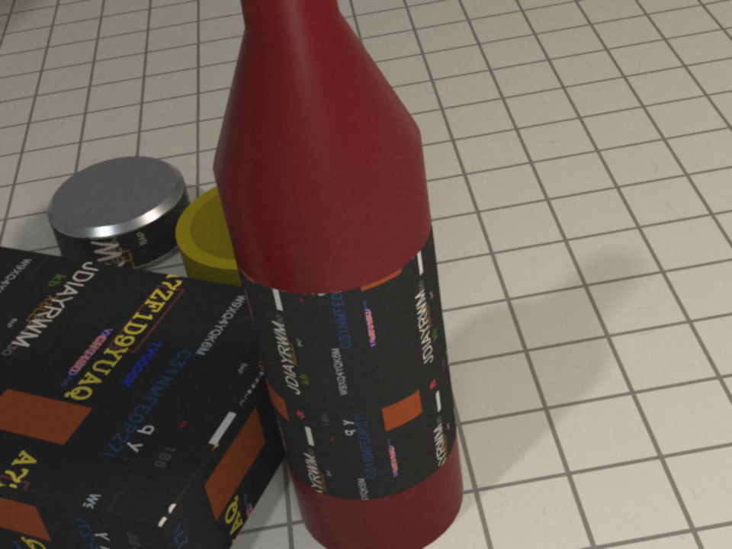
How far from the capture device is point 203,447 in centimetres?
48.3

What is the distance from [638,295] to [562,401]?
0.089 metres

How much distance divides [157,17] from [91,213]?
0.349m

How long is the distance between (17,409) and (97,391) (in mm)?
36

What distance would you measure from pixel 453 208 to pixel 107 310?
0.230 m

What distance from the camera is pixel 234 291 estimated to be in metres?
0.565

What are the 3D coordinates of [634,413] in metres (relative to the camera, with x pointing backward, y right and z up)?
(-0.542, 0.127, -0.066)

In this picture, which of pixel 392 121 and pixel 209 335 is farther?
pixel 209 335

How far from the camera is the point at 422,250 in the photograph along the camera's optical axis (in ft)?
1.368

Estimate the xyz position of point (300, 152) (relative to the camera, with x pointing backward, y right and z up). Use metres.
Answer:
(-0.376, -0.022, 0.040)

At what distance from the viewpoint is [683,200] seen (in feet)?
2.198

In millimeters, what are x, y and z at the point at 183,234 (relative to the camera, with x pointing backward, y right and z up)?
(-626, -100, 22)

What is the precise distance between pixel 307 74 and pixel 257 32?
21mm

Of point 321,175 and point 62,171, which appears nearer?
point 321,175

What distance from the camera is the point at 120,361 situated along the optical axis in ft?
1.754

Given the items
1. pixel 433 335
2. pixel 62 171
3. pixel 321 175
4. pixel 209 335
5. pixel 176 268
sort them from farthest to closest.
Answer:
1. pixel 62 171
2. pixel 176 268
3. pixel 209 335
4. pixel 433 335
5. pixel 321 175

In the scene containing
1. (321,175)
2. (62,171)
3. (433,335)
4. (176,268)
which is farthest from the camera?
(62,171)

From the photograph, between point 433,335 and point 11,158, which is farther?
point 11,158

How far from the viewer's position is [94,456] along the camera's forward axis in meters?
0.487

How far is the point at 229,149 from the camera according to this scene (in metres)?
0.392

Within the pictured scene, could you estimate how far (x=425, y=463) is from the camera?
1.540ft

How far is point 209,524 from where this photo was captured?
19.25 inches

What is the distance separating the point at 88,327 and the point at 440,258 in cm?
20.7
